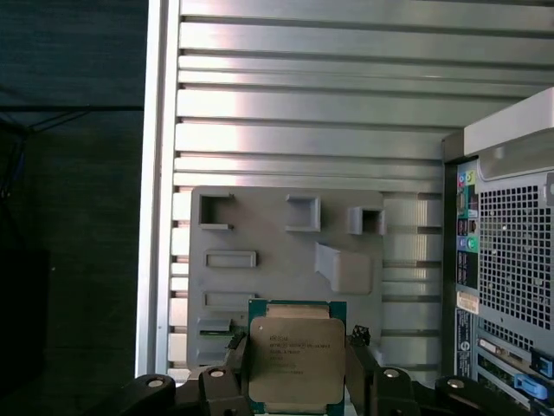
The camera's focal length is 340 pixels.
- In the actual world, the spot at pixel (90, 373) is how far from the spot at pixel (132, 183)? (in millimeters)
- 684 mm
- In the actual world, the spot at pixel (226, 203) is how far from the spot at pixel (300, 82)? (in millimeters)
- 164 mm
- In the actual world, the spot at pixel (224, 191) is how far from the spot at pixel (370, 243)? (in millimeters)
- 174 mm
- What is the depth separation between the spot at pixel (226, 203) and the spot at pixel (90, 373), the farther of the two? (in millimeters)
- 802 mm
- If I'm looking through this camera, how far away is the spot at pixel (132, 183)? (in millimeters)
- 1215 mm
